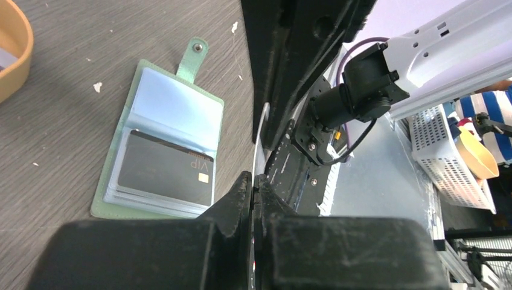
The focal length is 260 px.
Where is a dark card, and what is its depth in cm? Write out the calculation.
Pixel: (166, 170)
Endpoints: (124, 157), (212, 178)
Apparent span = sqrt((212 - 124)**2 + (178 - 157)**2) = 90 px
Real span ~ 8.3 cm
Depth = focal length * real span / apparent span = 260 * 8.3 / 90 = 24.0 cm
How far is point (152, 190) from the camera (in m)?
0.22
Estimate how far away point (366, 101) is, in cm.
36.8
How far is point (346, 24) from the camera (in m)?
0.13
